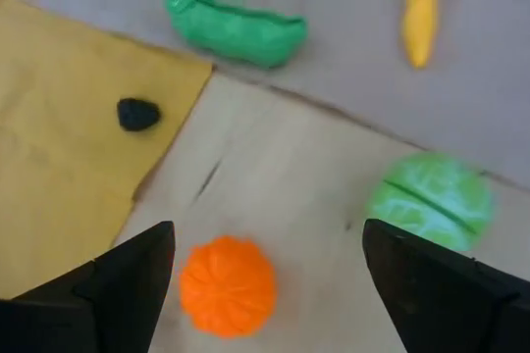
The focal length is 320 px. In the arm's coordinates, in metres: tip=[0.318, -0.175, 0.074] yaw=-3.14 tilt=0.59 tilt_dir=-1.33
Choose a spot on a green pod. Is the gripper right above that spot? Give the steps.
Green pod: at (259, 37)
Spot straight below the gripper: (271, 241)
Gap right in the image: about -0.003 m
Gap up in the image: about 0.115 m
Image right, in the arm's axes = (cos(yaw), sin(yaw)) = (cos(-3.14), sin(-3.14)) = (-1.000, -0.002)
Image up, in the arm's axes = (-sin(yaw), cos(yaw)) = (0.002, -1.000)
Move = gap right * image right + gap up * image up = -0.003 * (-1.000, -0.002) + 0.115 * (0.002, -1.000) = (0.003, -0.115) m
New position = tip + move = (0.318, -0.175) + (0.003, -0.115) = (0.321, -0.290) m
Length of the move = sqrt(0.003^2 + (-0.115)^2) = 0.115 m
Lined up (within 0.02 m)? 0.115 >= 0.02, so no
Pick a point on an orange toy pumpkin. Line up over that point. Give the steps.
Orange toy pumpkin: at (226, 278)
Spot straight below the gripper: (271, 241)
Gap right in the image: about -0.021 m
Gap up in the image: about -0.018 m
Image right, in the arm's axes = (cos(yaw), sin(yaw)) = (cos(-3.14), sin(-3.14)) = (-1.000, -0.002)
Image up, in the arm's axes = (-sin(yaw), cos(yaw)) = (0.002, -1.000)
Move = gap right * image right + gap up * image up = -0.021 * (-1.000, -0.002) + (-0.018) * (0.002, -1.000) = (0.021, 0.018) m
New position = tip + move = (0.318, -0.175) + (0.021, 0.018) = (0.339, -0.157) m
Length of the move = sqrt(0.021^2 + 0.018^2) = 0.028 m
Already lined up (within 0.02 m)? 0.028 >= 0.02, so no
